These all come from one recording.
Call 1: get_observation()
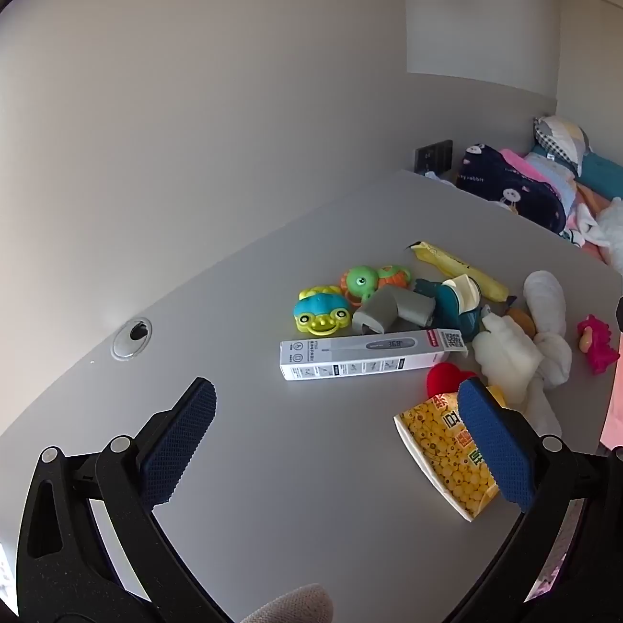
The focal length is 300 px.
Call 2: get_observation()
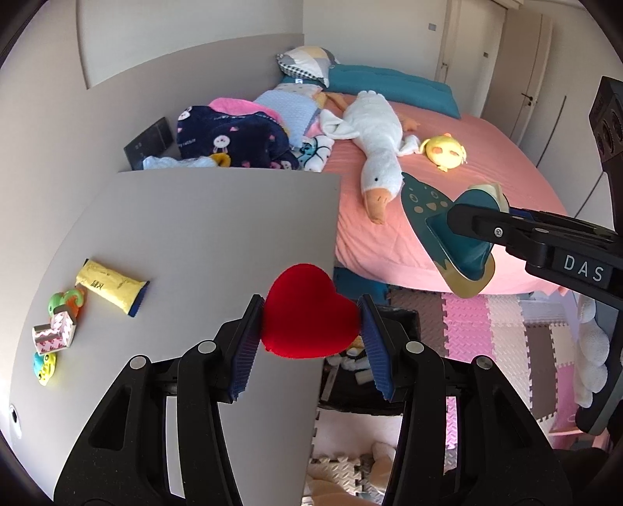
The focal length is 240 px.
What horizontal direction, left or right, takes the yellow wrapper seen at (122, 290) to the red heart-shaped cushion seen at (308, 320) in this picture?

right

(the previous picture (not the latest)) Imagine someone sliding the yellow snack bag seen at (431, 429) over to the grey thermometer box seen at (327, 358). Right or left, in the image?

left

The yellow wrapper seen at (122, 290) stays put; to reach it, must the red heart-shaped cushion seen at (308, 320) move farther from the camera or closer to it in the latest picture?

farther

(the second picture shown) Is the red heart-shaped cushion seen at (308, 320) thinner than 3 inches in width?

yep

